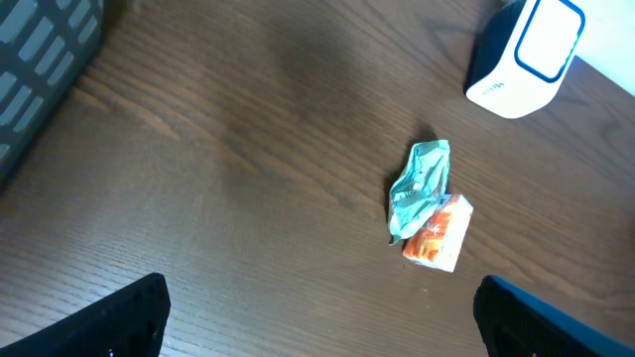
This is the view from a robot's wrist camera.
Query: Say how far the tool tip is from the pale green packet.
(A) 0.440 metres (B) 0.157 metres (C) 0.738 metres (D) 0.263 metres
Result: D
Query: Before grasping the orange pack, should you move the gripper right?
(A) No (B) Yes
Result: B
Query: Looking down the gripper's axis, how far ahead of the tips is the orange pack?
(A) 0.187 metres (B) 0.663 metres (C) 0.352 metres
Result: A
